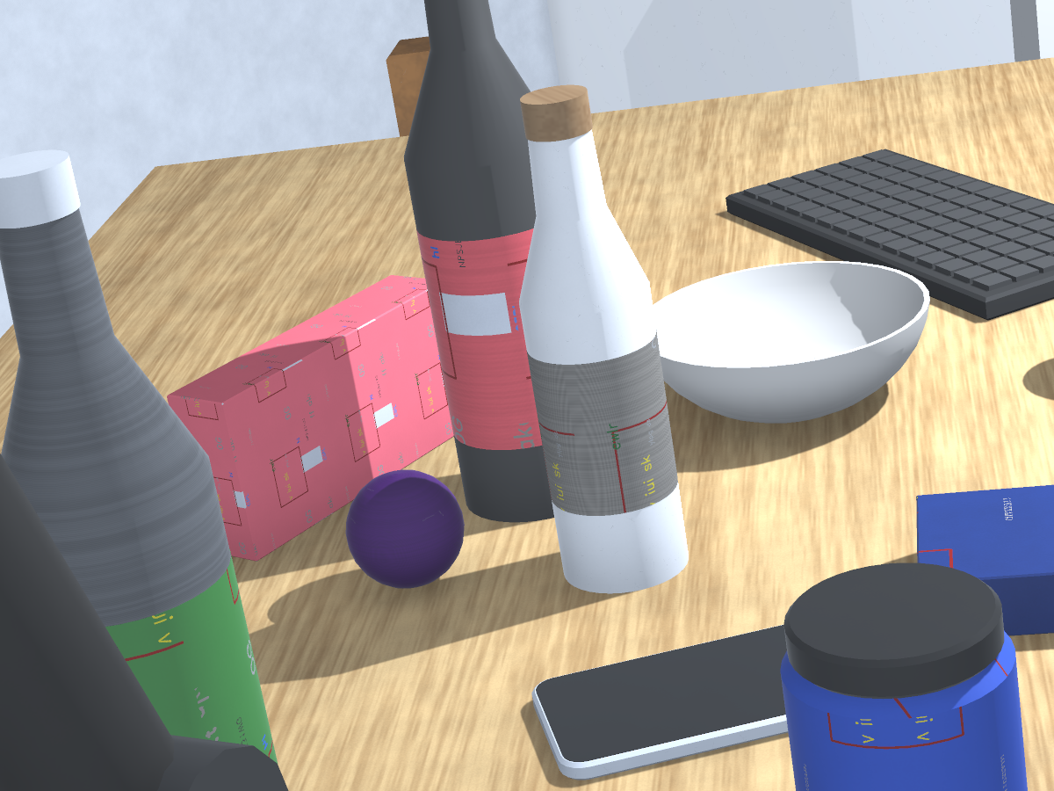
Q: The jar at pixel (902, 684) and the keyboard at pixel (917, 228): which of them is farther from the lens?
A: the keyboard
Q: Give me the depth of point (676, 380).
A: 1.21 metres
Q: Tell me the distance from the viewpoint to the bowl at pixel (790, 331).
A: 1.31 metres
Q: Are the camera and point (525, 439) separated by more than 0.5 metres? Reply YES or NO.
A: YES
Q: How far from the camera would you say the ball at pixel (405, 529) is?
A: 1.08 metres
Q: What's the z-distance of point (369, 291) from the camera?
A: 1.26 metres
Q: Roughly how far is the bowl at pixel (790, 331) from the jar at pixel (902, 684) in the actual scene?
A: 0.55 metres
